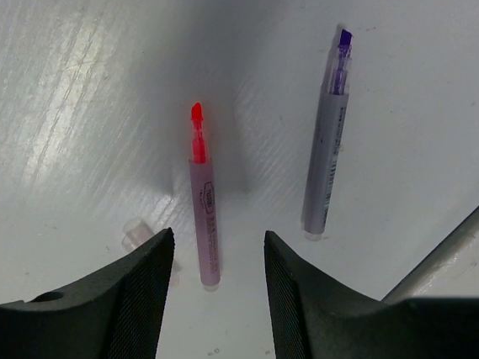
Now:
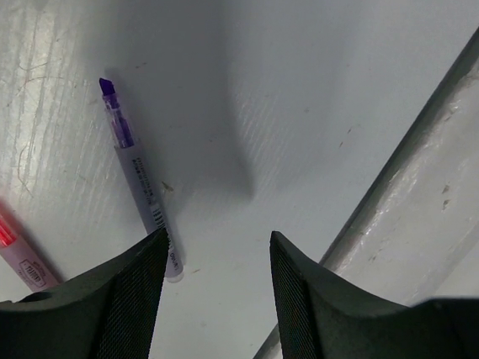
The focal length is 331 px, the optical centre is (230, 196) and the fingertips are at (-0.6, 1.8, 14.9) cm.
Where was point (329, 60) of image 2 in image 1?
out of view
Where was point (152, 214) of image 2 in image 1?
[331, 165]
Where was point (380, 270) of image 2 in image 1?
[476, 277]
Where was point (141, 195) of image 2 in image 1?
[331, 143]
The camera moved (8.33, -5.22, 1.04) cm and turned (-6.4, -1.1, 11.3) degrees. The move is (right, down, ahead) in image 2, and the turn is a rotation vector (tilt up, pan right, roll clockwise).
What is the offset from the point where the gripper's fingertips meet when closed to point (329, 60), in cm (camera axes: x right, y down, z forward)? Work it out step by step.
Match in image 1: out of view, so can't triangulate
Estimated depth: about 13.9 cm
Right of the camera = (x - centre x) * depth / focal length = (329 - 230) * 13.9 / 331 = 4.2 cm
Down from the camera = (y - centre y) * depth / focal length = (60 - 196) * 13.9 / 331 = -5.7 cm
Offset = (right, down, depth) - fingertips = (4.2, -5.7, 13.9) - (-0.6, 1.8, 14.9) = (4.8, -7.5, -1.0) cm
If I closed now, would that point be between the fingertips? no
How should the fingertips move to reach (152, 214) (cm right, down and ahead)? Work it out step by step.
Match in image 1: (331, 165)
Lens distortion: small
Corrected for the turn = (331, 165) rotated by (6.4, 1.1, -11.3) degrees = (328, 107)
Disparity in x = 328 - 152 = 176 px
Pixels from centre = 328 - 230 = 98 px
Depth = (focal length * move right - pixels from centre * move ahead) / disparity = (331 * 8.33 - 98 * 1.04) / 176 = (2757.23 - 101.92) / 176 = 2655.31 / 176 = 15.1 cm
Right of the camera = (x - centre x) * depth / focal length = (152 - 230) * 15.1 / 331 = -3.6 cm
Down from the camera = (y - centre y) * depth / focal length = (214 - 196) * 15.1 / 331 = 0.8 cm
Offset = (right, down, depth) - fingertips = (-3.6, 0.8, 15.1) - (-0.6, 1.8, 14.9) = (-3.0, -1.0, 0.2) cm
If I closed now, would that point be between the fingertips? maybe
